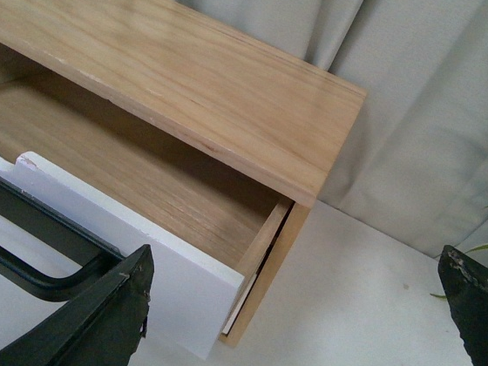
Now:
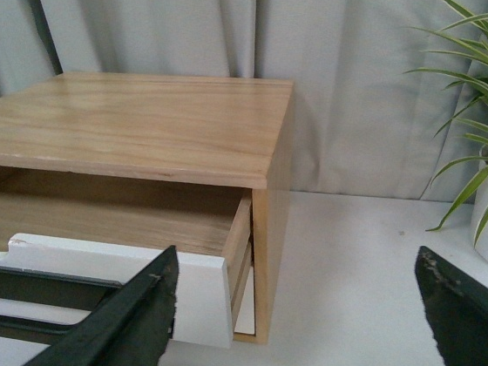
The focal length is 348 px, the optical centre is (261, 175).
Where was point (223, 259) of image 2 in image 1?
[243, 277]
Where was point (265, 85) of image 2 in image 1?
[338, 86]
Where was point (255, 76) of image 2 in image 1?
[330, 70]
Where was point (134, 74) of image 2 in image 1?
[207, 17]
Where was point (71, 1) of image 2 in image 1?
out of view
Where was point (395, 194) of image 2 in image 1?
[413, 244]
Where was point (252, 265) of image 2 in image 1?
[257, 272]
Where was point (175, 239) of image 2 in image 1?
[188, 212]
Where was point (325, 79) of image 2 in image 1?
[399, 103]
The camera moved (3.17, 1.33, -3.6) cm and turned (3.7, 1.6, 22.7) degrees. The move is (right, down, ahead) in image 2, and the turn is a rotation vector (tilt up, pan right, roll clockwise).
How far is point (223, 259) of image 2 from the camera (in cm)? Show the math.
In image 1: (243, 277)
Lens distortion: small
With the camera's turn undone = (243, 277) rotated by (-3.7, -1.6, -22.7) degrees = (279, 302)
Shift in x = 279 - 223 = 56 px
Pixels from centre = 279 - 261 = 18 px
Depth = (focal length · move right - pixels from centre · move ahead) / shift = (348 · 3.17 - 18 · (-3.6)) / 56 = (1103.16 - (-64.8)) / 56 = 1167.96 / 56 = 20.9 cm
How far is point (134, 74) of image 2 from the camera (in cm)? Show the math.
In image 1: (207, 17)
Lens distortion: small
With the camera's turn undone = (207, 17) rotated by (-3.7, -1.6, -22.7) degrees = (147, 76)
Shift in x = 147 - 134 = 13 px
Pixels from centre = 147 - 261 = -114 px
Depth = (focal length · move right - pixels from centre · move ahead) / shift = (348 · 3.17 - (-114) · (-3.6)) / 13 = (1103.16 - 410.4) / 13 = 692.76 / 13 = 53.3 cm
